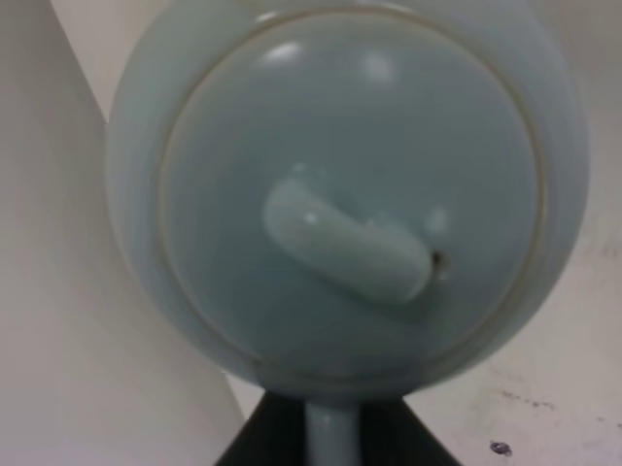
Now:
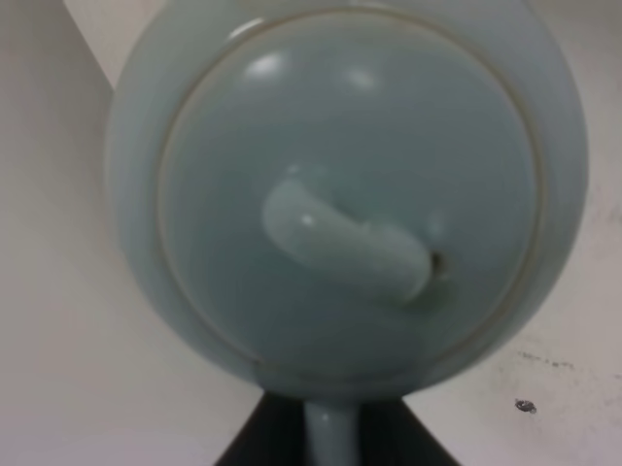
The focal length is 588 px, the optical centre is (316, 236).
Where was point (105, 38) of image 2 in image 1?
[92, 44]
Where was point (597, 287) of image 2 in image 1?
[584, 324]
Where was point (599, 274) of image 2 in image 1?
[587, 310]
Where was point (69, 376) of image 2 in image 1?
[17, 399]
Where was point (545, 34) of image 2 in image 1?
[552, 60]
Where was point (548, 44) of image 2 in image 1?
[555, 70]
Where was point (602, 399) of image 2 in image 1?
[581, 442]
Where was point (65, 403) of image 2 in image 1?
[10, 428]
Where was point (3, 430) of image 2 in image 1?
out of view
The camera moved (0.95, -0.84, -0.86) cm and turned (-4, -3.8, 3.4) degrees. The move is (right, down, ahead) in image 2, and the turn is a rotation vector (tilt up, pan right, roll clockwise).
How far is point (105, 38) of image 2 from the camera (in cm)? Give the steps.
Same point in image 1: (92, 44)
Lens distortion: small
Without the rotation = (92, 44) rotated by (4, 3.8, -3.4) degrees = (119, 15)
Disparity in y = 15 − 38 = -23 px
Pixels from centre = 15 − 236 = -221 px
Depth = (focal length × move down − pixels from centre × move ahead) ÷ disparity = (588 × (-0.84) − (-221) × (-0.86)) ÷ (-23) = (-493.92 − 190.06) ÷ (-23) = -683.98 ÷ (-23) = 29.7 cm
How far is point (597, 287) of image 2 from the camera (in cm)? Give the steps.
Same point in image 1: (584, 324)
Lens distortion: small
Without the rotation = (584, 324) rotated by (4, 3.8, -3.4) degrees = (634, 267)
Disparity in x = 634 − 597 = 37 px
Pixels from centre = 634 − 316 = 318 px
Depth = (focal length × move right − pixels from centre × move ahead) ÷ disparity = (588 × 0.95 − 318 × (-0.86)) ÷ 37 = (558.6 − (-273.48)) ÷ 37 = 832.08 ÷ 37 = 22.5 cm
